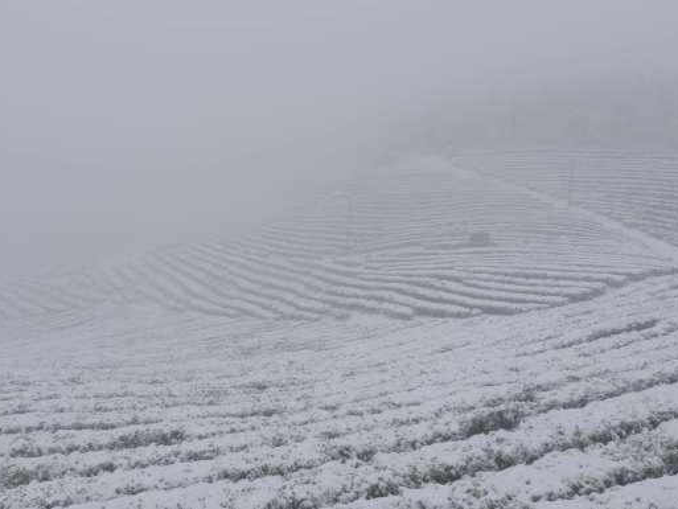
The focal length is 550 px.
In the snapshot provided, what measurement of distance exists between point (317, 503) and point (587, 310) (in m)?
15.0

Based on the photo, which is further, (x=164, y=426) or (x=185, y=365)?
(x=185, y=365)

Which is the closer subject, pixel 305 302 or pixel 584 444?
pixel 584 444

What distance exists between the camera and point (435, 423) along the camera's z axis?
11.9 metres

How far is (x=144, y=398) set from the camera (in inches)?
590

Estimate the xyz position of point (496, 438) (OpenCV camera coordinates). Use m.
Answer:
(3.11, 3.65, 11.08)

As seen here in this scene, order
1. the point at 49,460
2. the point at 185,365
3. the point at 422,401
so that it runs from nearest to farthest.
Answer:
the point at 49,460 → the point at 422,401 → the point at 185,365

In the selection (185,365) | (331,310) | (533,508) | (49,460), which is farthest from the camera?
(331,310)

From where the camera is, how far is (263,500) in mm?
9197

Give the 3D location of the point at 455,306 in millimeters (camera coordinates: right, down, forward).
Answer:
(5077, 2270, 24440)

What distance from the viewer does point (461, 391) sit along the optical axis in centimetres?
1367

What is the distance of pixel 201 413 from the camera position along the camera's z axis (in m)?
13.6

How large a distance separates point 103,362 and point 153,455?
11078mm

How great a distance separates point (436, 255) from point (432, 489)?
24742mm

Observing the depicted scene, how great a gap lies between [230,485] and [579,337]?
12053mm

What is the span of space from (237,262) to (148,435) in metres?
29.9

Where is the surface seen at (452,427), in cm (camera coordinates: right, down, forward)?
(237, 364, 1168)

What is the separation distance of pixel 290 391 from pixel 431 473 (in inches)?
242

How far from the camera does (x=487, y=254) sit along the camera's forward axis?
105 ft

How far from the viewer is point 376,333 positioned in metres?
22.8

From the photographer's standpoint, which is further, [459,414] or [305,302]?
[305,302]

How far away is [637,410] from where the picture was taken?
38.2ft

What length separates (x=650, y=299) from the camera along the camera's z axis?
2101cm
